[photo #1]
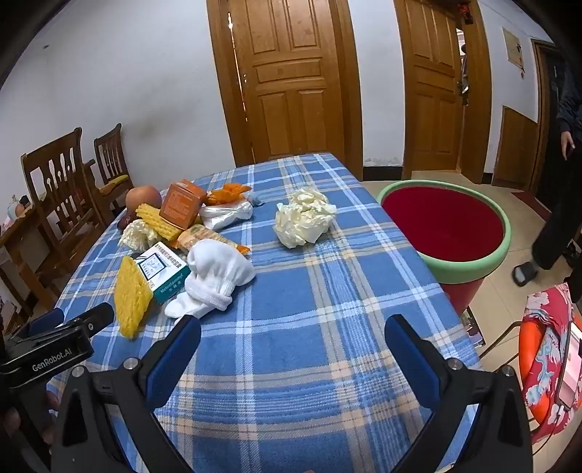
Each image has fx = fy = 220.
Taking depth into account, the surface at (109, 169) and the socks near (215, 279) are 214.1 centimeters apart.
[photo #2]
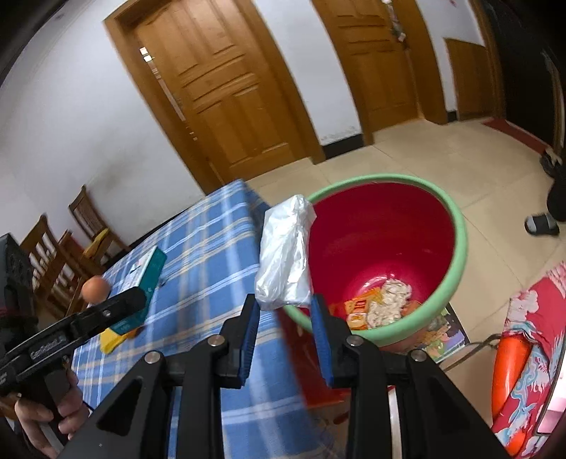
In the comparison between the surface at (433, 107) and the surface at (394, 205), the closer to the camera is the surface at (394, 205).
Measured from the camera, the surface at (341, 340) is 7.9 centimeters away.
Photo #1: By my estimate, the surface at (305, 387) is 13.0 centimeters from the camera.
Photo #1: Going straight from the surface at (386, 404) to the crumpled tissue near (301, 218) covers 18.5 centimeters.
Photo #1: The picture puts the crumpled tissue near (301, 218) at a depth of 22.9 centimeters.
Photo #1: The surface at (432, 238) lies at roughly 43.8 centimeters from the camera.
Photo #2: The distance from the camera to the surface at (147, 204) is 158.7 centimeters.
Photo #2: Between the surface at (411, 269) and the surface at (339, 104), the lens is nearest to the surface at (411, 269).
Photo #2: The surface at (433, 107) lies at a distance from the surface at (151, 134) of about 246.2 centimeters.
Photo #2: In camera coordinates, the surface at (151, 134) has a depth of 122.7 centimeters.
